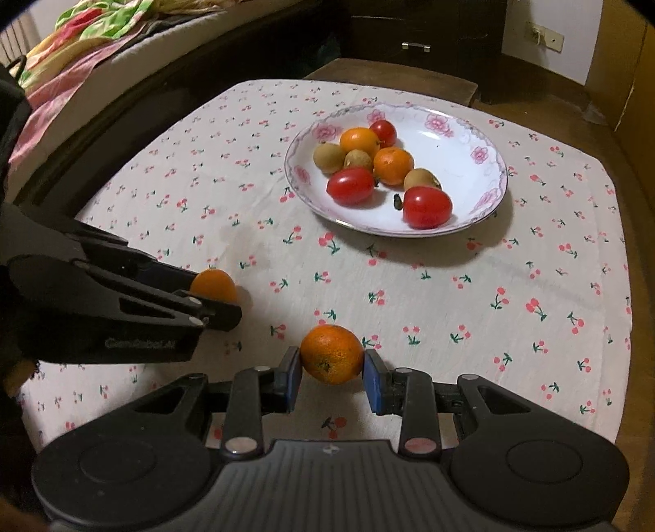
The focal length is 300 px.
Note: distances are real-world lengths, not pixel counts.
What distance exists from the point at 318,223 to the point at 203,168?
164 millimetres

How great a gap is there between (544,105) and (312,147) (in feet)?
3.91

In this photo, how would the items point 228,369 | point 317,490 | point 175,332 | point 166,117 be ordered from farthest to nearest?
point 166,117 > point 228,369 > point 175,332 > point 317,490

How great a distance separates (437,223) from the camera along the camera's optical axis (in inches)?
7.83

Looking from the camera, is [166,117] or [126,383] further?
[166,117]

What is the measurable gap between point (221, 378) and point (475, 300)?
0.18 metres

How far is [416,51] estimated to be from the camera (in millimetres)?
758

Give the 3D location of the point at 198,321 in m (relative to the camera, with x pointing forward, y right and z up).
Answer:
(0.125, -0.058, -0.016)

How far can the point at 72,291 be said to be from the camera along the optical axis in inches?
3.20

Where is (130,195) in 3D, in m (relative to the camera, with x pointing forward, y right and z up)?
(0.295, -0.235, 0.105)

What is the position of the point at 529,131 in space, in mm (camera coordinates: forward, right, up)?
(278, 243, 186)

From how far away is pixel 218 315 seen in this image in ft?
0.57

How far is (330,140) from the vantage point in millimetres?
274

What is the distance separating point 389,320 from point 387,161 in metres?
0.12

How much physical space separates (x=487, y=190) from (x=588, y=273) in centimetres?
11.4

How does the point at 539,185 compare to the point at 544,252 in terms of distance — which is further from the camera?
the point at 539,185

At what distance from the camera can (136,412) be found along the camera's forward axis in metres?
0.06

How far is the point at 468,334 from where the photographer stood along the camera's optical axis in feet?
0.59

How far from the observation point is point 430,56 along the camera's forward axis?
75.5cm

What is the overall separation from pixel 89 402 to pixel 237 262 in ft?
0.58

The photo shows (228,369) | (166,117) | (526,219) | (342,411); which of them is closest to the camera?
(342,411)

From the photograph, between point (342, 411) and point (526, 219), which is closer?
point (342, 411)

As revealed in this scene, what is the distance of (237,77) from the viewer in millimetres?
523
